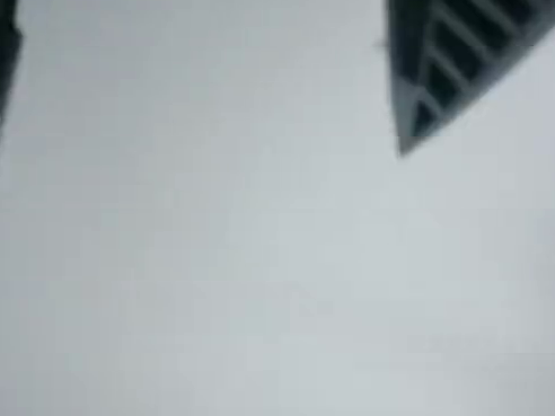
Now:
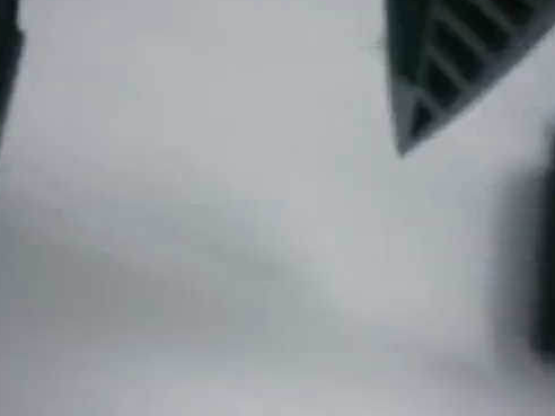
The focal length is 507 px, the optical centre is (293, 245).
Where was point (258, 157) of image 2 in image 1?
[189, 230]
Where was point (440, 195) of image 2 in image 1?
[285, 240]
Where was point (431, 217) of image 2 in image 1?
[281, 252]
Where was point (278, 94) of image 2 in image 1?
[197, 198]
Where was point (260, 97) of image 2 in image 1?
[188, 201]
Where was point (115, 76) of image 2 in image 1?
[113, 198]
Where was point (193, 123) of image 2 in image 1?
[154, 217]
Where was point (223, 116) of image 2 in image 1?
[170, 212]
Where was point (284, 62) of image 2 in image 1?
[199, 183]
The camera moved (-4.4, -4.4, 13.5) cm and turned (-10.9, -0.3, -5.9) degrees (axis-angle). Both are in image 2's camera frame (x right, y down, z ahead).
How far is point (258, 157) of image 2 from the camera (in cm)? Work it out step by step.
Match in image 1: (189, 230)
Lens distortion: small
Corrected for the turn = (189, 230) rotated by (10.9, 0.3, 5.9) degrees = (196, 121)
Parallax in x = 196 - 258 = -62 px
Pixels from centre = 196 - 293 = -97 px
Depth = (focal length * move right - pixels from centre * move ahead) / parallax = (507 * (-4.4) - (-97) * 13.5) / (-62) = (-2230.8 - (-1309.5)) / (-62) = -921.3 / (-62) = 14.9 cm
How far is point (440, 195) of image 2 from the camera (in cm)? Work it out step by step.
Match in image 1: (285, 240)
Lens distortion: small
Corrected for the turn = (285, 240) rotated by (10.9, 0.3, 5.9) degrees = (293, 142)
Parallax in x = 293 - 440 = -147 px
Pixels from centre = 293 - 293 = 0 px
Depth = (focal length * move right - pixels from centre * move ahead) / parallax = (507 * (-4.4) - 0 * 13.5) / (-147) = (-2230.8 - 0) / (-147) = -2230.8 / (-147) = 15.2 cm
